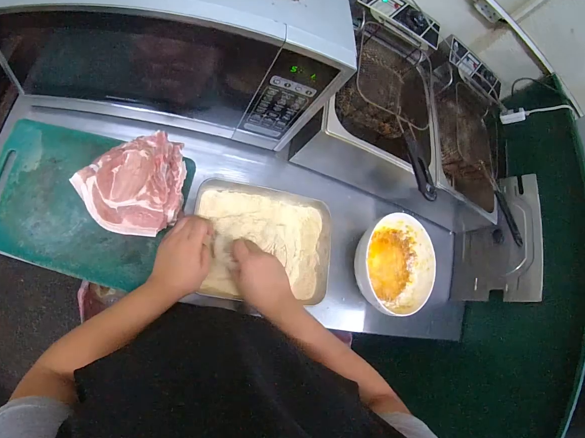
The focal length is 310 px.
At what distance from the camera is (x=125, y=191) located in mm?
397

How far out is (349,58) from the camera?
0.36 meters

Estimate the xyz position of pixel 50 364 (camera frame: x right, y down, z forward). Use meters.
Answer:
(-0.254, 0.159, 0.228)

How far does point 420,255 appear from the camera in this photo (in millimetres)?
658

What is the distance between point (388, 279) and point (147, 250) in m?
0.49

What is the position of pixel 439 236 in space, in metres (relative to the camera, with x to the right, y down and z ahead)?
(0.406, 0.041, 0.771)

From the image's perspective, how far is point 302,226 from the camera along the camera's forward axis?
58.6 centimetres

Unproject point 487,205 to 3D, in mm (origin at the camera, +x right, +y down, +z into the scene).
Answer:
(531, -44, 705)

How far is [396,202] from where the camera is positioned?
766 millimetres

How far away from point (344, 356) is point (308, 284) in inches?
7.40

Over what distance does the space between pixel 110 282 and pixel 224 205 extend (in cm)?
23.9

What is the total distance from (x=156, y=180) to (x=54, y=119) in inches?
12.05

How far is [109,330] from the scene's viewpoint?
0.974 feet

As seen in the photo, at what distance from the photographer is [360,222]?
2.301ft

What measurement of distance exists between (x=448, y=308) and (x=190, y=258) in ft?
2.22

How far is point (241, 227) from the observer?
53.4 cm

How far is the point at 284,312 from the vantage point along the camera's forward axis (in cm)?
43.0

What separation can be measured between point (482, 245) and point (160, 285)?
764mm
